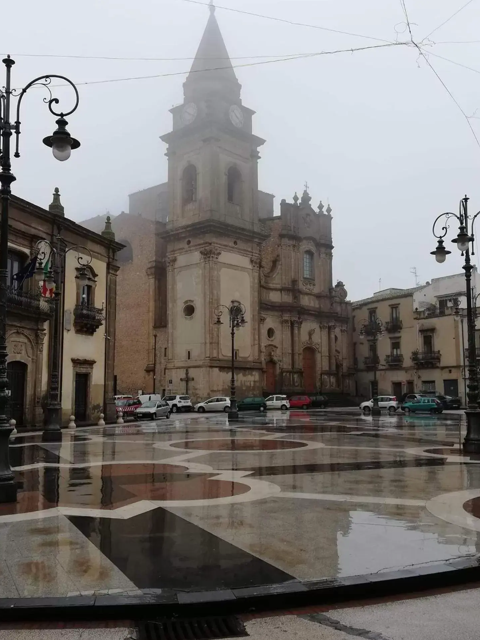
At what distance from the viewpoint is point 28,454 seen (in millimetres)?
15247

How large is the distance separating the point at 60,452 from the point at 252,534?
10.4 metres

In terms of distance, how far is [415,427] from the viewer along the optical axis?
26.2 m

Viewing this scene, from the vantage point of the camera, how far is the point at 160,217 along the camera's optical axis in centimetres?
6630

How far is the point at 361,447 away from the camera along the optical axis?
16.5 m

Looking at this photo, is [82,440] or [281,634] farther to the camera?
[82,440]

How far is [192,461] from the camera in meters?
13.5

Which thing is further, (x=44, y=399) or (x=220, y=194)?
(x=220, y=194)

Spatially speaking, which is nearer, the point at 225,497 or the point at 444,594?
the point at 444,594

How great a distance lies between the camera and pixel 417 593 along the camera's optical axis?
17.3 feet

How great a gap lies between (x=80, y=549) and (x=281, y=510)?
9.64ft

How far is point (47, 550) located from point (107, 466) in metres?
6.77

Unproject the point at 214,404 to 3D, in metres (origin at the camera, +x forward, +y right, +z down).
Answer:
(45.01, -1.97, 6.61)

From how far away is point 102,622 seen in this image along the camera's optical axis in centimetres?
459

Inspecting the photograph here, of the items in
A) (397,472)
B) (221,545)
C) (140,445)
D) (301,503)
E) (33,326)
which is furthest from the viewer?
(33,326)

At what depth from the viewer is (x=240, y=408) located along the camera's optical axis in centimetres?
4708

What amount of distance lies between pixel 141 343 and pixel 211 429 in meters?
30.4

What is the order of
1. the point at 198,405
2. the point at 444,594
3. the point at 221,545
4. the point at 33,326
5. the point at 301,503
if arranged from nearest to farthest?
the point at 444,594
the point at 221,545
the point at 301,503
the point at 33,326
the point at 198,405

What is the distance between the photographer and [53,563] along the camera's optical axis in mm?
5642

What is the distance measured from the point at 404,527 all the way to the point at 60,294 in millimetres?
22892

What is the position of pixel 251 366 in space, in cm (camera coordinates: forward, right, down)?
(5070, 101, 407)

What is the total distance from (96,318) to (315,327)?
35120mm

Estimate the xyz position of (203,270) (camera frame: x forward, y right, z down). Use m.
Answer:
(48.93, -3.07, -4.15)
